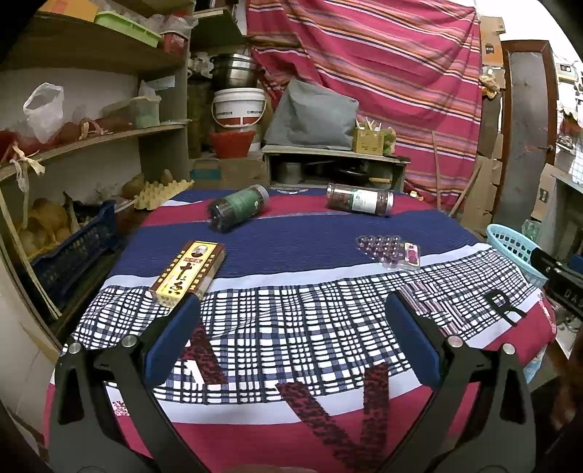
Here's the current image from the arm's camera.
Which one is farther, camera-wise: the spot at pixel 203,207 or the spot at pixel 427,282? the spot at pixel 203,207
Give the range difference of the spot at pixel 400,147 relative to the spot at pixel 234,371. 49.1 in
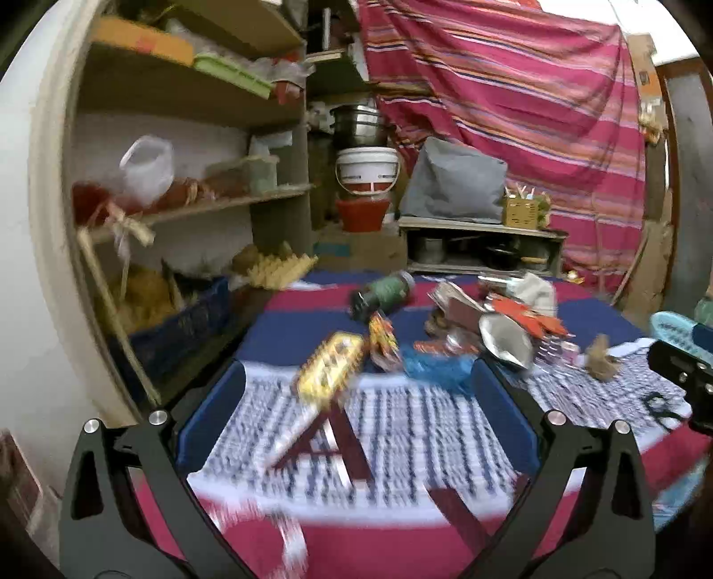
Which one is farther, camera-wise: the spot at pixel 349,114 or the spot at pixel 221,403? the spot at pixel 349,114
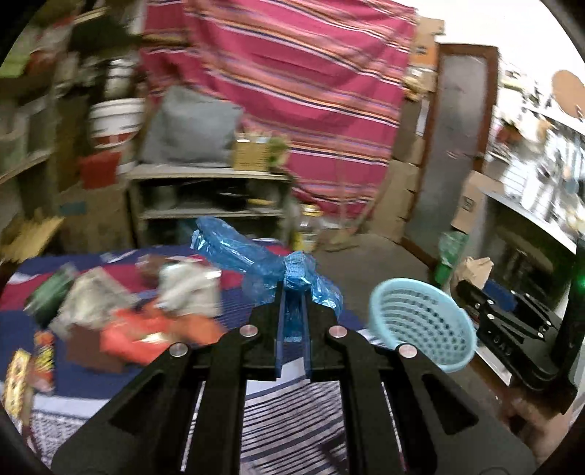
Which one is farther, camera-wise: the spot at pixel 296,59 or the spot at pixel 440,222? the spot at pixel 440,222
